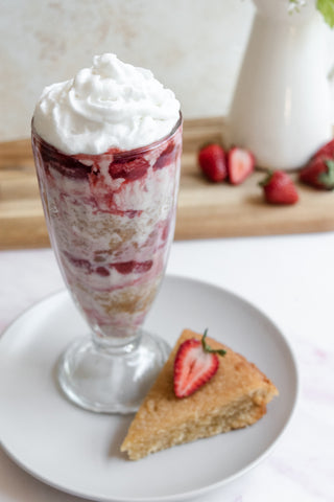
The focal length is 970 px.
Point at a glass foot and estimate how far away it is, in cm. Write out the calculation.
Position in the image: (111, 373)
Edge pixels: (60, 384), (166, 359)
Size in the image = sqrt((166 - 60)^2 + (384 - 359)^2) = 109 px
Real size ≈ 7.1 cm
Distance = focal length * real size / size in the image = 970 * 7.1 / 109 = 63.2 cm
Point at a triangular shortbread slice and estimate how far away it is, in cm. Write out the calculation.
Position in the image: (200, 407)
Edge pixels: (121, 447), (263, 375)
Size in the image = sqrt((263 - 121)^2 + (447 - 375)^2) = 159 px
Real size ≈ 9.3 cm
Distance = focal length * real size / size in the image = 970 * 9.3 / 159 = 56.7 cm
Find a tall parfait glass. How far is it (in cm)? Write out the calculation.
Position in the image: (112, 261)
Edge pixels: (112, 151), (112, 410)
Size in the image = 410 - 151 = 259 px
Real size ≈ 14.8 cm
Distance = focal length * real size / size in the image = 970 * 14.8 / 259 = 55.4 cm
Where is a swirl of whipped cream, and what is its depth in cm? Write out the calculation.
Position in the image: (105, 109)
Edge pixels: (33, 118), (176, 100)
Size in the image = sqrt((176 - 33)^2 + (118 - 100)^2) = 144 px
Real size ≈ 7.6 cm
Distance = focal length * real size / size in the image = 970 * 7.6 / 144 = 51.2 cm
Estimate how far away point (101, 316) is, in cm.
60.2
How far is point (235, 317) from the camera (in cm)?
65.4
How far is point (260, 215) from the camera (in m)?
0.773
